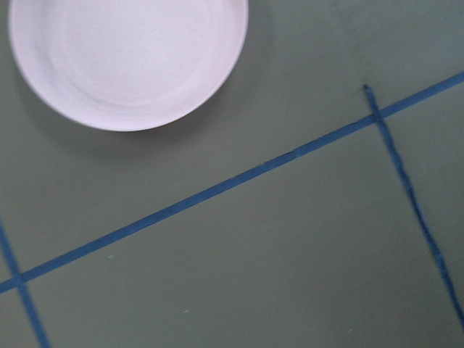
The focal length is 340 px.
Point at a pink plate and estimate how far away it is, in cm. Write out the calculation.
Position in the image: (127, 59)
Edge pixels: (17, 65), (234, 65)
Span in pixels = 234 - 17 = 217 px
Physical span ≈ 21.9 cm
Depth = focal length · physical span / span in pixels = 340 · 21.9 / 217 = 34.3 cm
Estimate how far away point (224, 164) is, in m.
0.366
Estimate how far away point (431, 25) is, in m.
0.376
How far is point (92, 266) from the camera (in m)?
0.358
